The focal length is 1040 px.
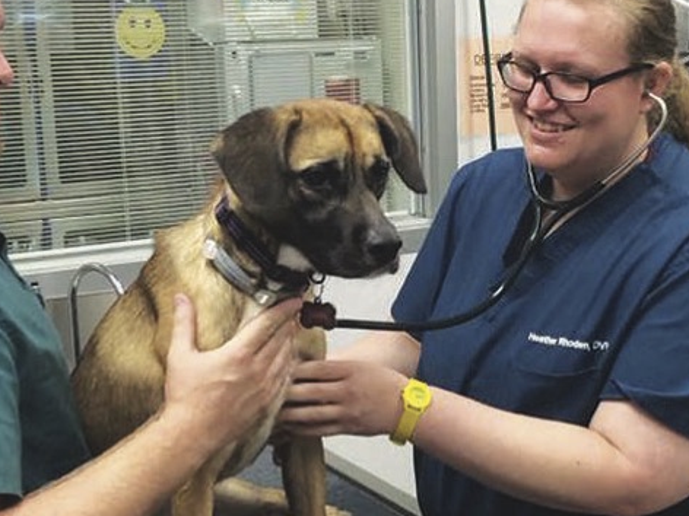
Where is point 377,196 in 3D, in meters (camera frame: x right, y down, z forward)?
(0.04, -0.08, 1.33)

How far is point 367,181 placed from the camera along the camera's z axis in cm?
131

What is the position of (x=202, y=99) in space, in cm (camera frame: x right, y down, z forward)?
(-31, -35, 227)

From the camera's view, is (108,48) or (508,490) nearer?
(508,490)

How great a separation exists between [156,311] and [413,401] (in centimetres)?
37

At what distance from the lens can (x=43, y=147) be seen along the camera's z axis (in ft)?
6.96

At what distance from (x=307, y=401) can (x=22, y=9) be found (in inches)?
47.1

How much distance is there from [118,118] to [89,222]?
23 centimetres

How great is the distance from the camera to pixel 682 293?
3.86ft

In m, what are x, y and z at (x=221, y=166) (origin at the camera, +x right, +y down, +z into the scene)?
(-0.14, -0.11, 1.20)

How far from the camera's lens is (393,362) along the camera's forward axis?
5.09 ft

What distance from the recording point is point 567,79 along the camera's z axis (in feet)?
4.04

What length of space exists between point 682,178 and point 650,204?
6 cm

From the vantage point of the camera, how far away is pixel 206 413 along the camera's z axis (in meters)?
1.00

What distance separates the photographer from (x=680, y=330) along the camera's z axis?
1164mm

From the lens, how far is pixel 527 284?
134 centimetres

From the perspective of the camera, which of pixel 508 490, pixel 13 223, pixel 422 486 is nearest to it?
pixel 508 490

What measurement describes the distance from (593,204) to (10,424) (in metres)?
0.76

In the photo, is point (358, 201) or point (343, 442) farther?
point (343, 442)

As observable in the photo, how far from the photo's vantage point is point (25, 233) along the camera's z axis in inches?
83.7

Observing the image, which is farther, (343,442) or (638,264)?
(343,442)

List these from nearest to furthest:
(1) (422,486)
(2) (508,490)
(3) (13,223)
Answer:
(2) (508,490), (1) (422,486), (3) (13,223)

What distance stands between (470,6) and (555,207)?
1.27m
